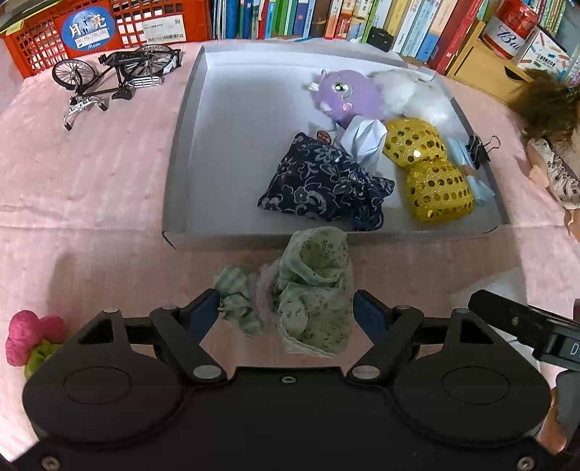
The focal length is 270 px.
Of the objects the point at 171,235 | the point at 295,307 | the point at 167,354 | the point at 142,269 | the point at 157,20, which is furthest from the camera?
the point at 157,20

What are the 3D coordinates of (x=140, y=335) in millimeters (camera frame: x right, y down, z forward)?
(-53, 38, 81)

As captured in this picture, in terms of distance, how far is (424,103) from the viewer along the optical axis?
238 millimetres

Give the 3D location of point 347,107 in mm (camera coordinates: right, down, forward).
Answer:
(55, -111, 228)

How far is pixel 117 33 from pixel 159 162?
246mm

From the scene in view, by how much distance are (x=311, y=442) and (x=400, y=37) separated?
48.0cm

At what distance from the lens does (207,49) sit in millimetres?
245

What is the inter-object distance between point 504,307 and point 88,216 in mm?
321

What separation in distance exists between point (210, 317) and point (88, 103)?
0.907 ft

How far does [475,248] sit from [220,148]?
260 millimetres

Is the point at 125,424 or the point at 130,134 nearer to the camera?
the point at 125,424

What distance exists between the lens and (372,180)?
19.7cm

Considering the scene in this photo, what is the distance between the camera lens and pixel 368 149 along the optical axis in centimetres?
20.6

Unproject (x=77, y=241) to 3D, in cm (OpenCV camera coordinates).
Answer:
(-18.1, 1.2, 18.0)

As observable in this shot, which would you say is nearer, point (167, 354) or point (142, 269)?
point (167, 354)

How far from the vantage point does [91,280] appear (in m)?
0.171

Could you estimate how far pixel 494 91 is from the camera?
13.02 inches

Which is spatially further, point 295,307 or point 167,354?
point 295,307

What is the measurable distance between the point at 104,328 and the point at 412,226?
0.729 ft

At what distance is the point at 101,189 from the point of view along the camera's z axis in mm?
200

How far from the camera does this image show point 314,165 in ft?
0.636

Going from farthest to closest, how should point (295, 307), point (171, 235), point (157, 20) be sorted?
point (157, 20), point (171, 235), point (295, 307)

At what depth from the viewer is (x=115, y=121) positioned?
22.9 centimetres
